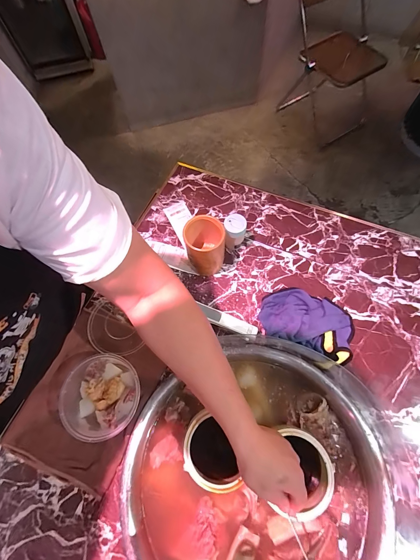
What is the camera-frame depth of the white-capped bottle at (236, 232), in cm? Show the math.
Opposite edges: (230, 214), (233, 249)
True size across the line of sight ≈ 8.1 cm
Size in the image = sqrt((233 - 230)^2 + (249 - 214)^2) = 35 px
Focal length ≈ 260 px
Depth = focal length * true size / size in the image = 260 * 8.1 / 35 = 60.2 cm
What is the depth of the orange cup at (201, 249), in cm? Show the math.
Opposite edges: (204, 215), (204, 276)
True size across the line of sight ≈ 13.0 cm
Size in the image = 276 - 215 = 61 px
Depth = focal length * true size / size in the image = 260 * 13.0 / 61 = 55.4 cm
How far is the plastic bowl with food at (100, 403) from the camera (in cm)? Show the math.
Opposite edges: (99, 353), (99, 442)
True size across the line of sight ≈ 16.3 cm
Size in the image = 442 - 353 = 89 px
Depth = focal length * true size / size in the image = 260 * 16.3 / 89 = 47.6 cm
